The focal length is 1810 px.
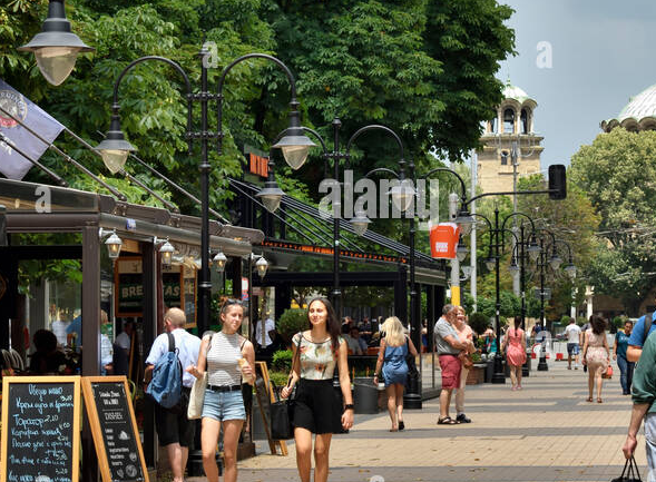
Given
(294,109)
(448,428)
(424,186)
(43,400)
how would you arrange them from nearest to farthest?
(43,400), (294,109), (448,428), (424,186)

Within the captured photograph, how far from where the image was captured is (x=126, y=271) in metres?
25.4

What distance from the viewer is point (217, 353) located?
50.1 feet

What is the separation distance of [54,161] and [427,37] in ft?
71.3

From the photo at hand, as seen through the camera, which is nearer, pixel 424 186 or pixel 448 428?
pixel 448 428

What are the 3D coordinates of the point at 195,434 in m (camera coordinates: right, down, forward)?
(-1.53, 2.24, 20.94)

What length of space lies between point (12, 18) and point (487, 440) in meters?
8.94

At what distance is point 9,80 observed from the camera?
90.7 ft

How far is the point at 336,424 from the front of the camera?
593 inches

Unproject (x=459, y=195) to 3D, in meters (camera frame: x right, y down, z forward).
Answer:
(5.43, -1.89, 74.70)

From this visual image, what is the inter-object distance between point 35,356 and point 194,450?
7.76 ft

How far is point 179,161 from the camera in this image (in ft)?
116

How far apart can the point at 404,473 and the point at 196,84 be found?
17.4 metres

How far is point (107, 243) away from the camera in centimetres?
2058

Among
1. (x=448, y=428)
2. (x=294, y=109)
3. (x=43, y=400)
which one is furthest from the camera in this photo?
(x=448, y=428)

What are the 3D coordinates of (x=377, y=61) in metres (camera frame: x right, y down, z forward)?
(1.21, -4.41, 44.54)

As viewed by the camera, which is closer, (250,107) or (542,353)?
(250,107)

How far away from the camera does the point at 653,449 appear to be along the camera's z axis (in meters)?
10.6

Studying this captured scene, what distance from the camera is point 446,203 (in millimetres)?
73842

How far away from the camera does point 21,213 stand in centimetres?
1787

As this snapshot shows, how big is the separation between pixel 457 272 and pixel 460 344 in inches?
1344

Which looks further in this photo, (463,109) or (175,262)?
(463,109)

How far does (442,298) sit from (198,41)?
1746cm
